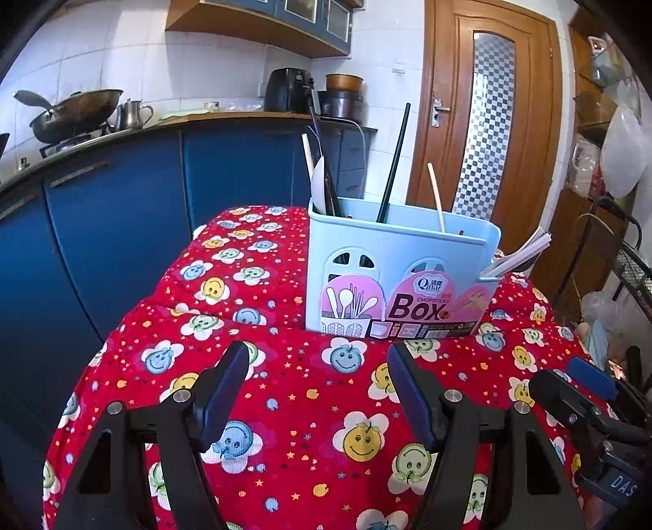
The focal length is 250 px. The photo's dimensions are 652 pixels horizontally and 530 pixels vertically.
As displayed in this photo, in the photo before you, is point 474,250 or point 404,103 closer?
point 474,250

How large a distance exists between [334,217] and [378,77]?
5.256ft

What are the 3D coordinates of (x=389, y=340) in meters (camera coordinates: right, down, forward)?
(0.064, 0.056, 0.222)

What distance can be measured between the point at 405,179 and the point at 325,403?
1536 mm

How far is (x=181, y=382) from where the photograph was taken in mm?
163

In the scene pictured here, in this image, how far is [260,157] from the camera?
0.759 metres

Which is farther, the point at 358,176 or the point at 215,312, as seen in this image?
the point at 358,176

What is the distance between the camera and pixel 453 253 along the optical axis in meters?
0.176

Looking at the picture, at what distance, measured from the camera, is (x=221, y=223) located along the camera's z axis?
0.398 meters

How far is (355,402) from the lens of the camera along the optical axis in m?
0.167

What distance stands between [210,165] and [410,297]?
0.660 meters

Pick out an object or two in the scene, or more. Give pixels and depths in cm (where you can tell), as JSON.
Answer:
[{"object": "spoon", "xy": [319, 186], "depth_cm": 18.5}, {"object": "black chopstick", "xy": [394, 164]}, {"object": "wooden door", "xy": [489, 122], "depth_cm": 96.5}, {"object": "red smiley-flower tablecloth", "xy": [310, 408], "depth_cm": 16.2}, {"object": "wok", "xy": [78, 112]}, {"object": "light blue utensil box", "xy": [399, 265], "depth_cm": 18.4}]

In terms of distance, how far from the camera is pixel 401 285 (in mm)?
192

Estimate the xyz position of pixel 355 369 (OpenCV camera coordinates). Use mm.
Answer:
(28, 72, 192)

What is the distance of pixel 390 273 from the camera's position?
188 mm

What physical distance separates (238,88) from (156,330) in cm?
134.6

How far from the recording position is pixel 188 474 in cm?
4.1

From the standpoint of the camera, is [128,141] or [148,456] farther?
[128,141]
